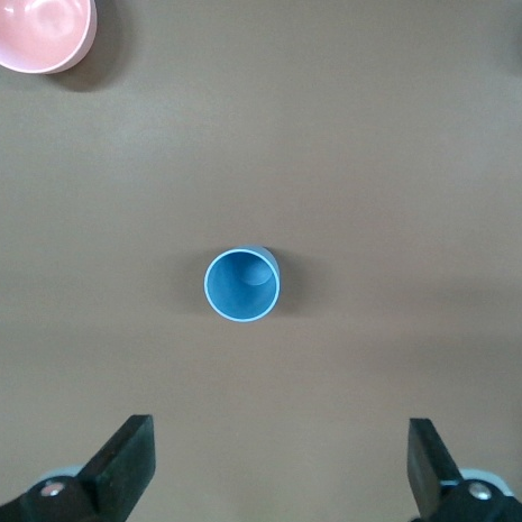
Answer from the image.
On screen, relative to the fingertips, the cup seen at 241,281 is higher.
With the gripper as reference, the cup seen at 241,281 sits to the left.
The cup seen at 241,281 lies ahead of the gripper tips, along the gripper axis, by 39.2 cm.
